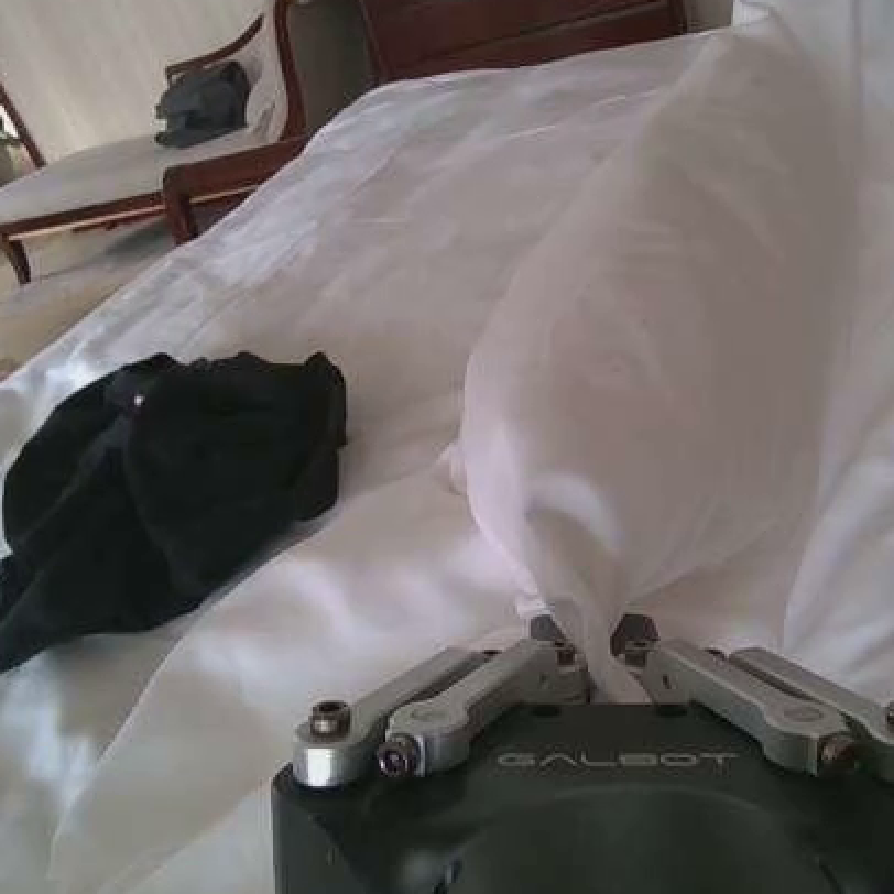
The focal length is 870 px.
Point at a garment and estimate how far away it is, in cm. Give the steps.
Pixel: (155, 481)
Edges: (4, 536), (341, 434)
Size in the image = sqrt((341 - 4)**2 + (536 - 434)**2) = 352 px
Physical size ~ 23.9 cm
Depth = focal length * physical size / size in the image = 870 * 23.9 / 352 = 59.1 cm
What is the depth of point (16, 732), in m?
0.462
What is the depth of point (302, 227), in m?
1.099
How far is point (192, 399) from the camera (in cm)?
64.5
